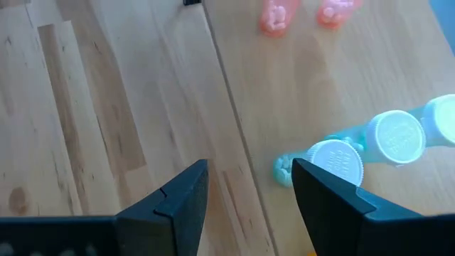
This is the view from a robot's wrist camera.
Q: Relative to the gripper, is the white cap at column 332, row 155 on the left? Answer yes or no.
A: no
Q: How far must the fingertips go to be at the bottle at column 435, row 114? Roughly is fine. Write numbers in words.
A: nine centimetres
